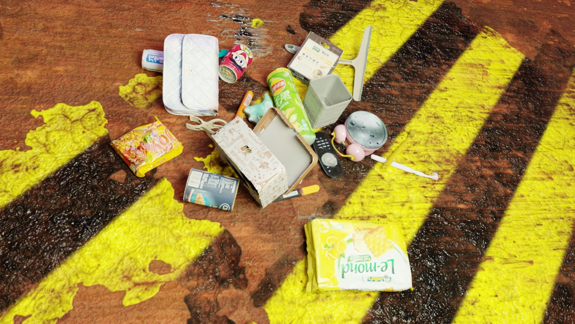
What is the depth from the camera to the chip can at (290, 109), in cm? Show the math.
Edge pixels: (278, 67), (308, 145)
Real size across the view ≈ 21.6 cm
Size in the image = sqrt((308 - 278)^2 + (145 - 67)^2) = 84 px
Focal length ≈ 410 px
Distance = focal length * real size / size in the image = 410 * 21.6 / 84 = 105.4 cm
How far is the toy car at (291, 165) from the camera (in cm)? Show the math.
Edge pixels: (270, 145), (292, 186)
Real size across the view ≈ 11.3 cm
Size in the image = sqrt((292 - 270)^2 + (186 - 145)^2) = 47 px
Distance = focal length * real size / size in the image = 410 * 11.3 / 47 = 98.6 cm
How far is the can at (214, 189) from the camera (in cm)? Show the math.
Edge pixels: (185, 184), (236, 195)
Real size across the view ≈ 11.4 cm
Size in the image = sqrt((236 - 185)^2 + (195 - 184)^2) = 52 px
Distance = focal length * real size / size in the image = 410 * 11.4 / 52 = 89.9 cm
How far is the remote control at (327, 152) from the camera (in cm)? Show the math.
Edge pixels: (316, 132), (336, 177)
Real size across the view ≈ 12.7 cm
Size in the image = sqrt((336 - 316)^2 + (177 - 132)^2) = 49 px
Distance = focal length * real size / size in the image = 410 * 12.7 / 49 = 106.3 cm
